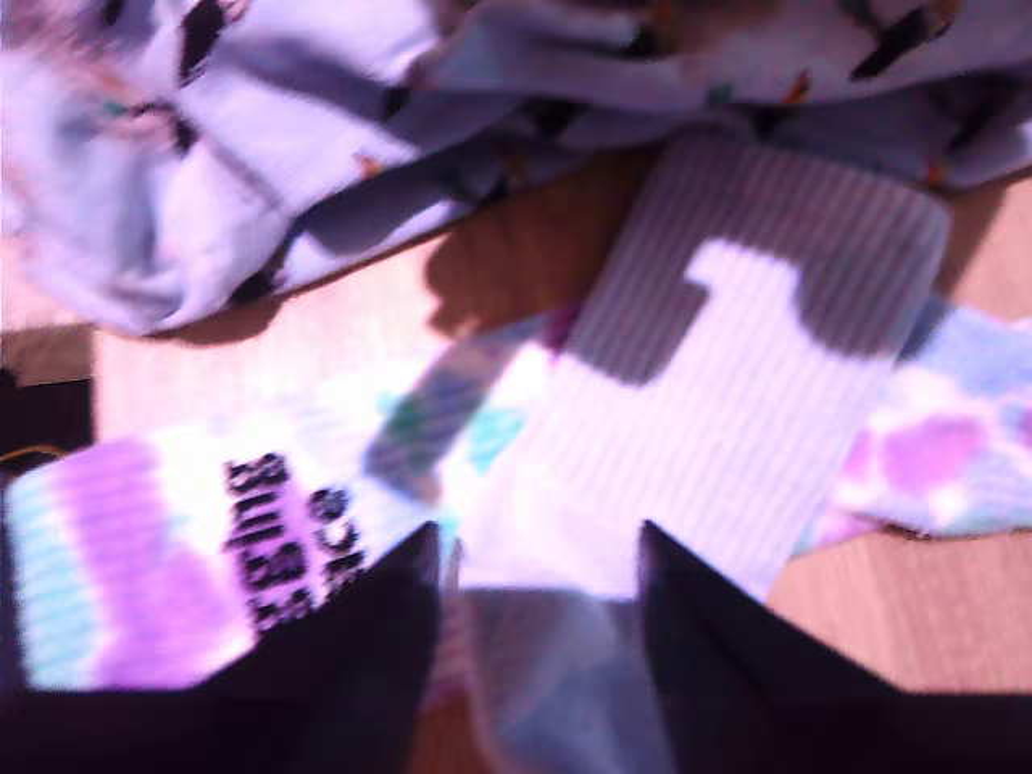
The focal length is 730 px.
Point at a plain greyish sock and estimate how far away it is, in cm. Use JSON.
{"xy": [744, 326], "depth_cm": 17.0}
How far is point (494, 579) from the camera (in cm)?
16.5
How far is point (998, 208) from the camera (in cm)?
20.4
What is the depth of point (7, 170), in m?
0.14
